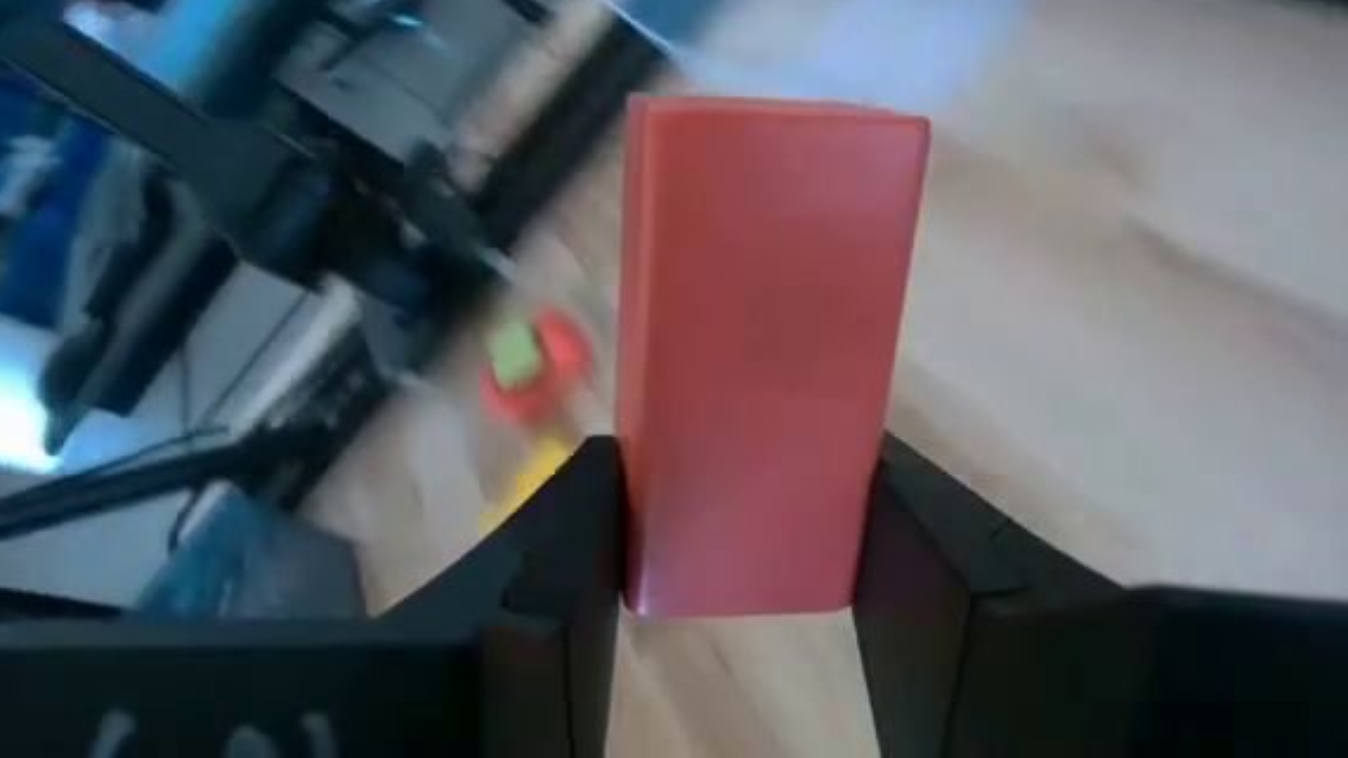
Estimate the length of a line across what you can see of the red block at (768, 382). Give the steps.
Real span ~ 5.9 cm
Opposite edges: (761, 613), (777, 99)
Apparent span = sqrt((777 - 761)**2 + (613 - 99)**2) = 514 px
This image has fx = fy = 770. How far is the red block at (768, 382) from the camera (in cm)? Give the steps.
Distance from the camera = focal length * real span / apparent span = 770 * 5.9 / 514 = 8.8 cm
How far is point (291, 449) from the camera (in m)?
0.551
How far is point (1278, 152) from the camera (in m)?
0.254
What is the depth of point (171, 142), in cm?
44.9
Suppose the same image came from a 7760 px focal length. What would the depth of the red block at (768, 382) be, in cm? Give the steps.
Distance from the camera = focal length * real span / apparent span = 7760 * 5.9 / 514 = 89.1 cm
